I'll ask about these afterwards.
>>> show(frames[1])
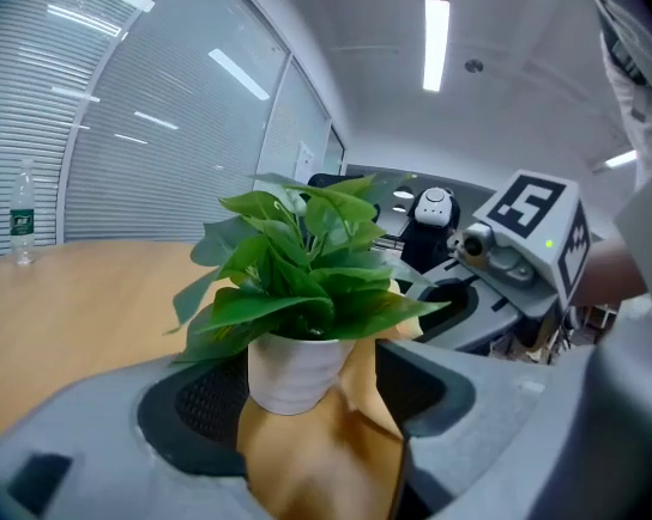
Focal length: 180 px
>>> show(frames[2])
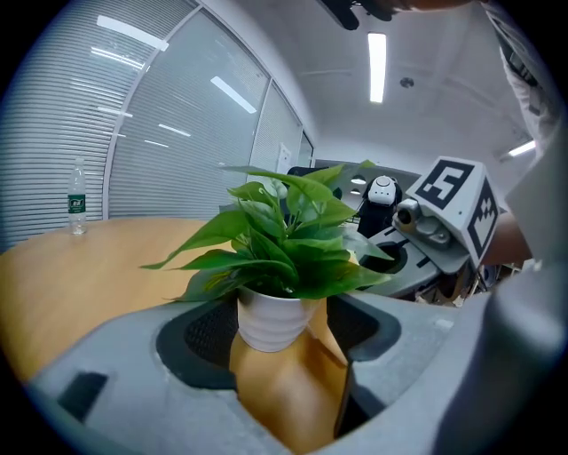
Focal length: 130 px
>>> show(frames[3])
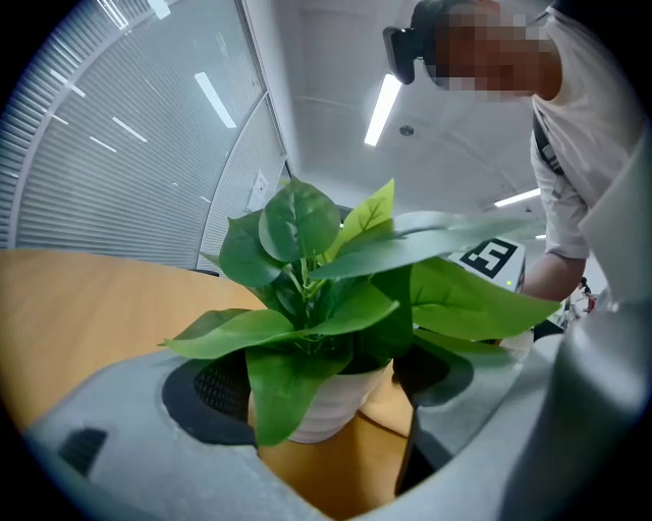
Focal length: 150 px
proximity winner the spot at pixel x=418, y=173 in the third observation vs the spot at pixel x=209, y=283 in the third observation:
The spot at pixel x=209, y=283 in the third observation.
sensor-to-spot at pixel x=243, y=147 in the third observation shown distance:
1.14 m.
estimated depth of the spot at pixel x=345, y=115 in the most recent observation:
2.02 m.
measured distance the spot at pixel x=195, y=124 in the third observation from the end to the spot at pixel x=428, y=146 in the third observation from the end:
3.43 m.
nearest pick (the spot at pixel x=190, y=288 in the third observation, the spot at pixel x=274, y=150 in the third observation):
The spot at pixel x=190, y=288 in the third observation.
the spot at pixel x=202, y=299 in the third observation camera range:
0.31 m.
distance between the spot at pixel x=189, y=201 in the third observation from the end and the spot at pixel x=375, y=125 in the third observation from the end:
3.44 m.
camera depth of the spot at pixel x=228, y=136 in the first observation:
0.92 m.
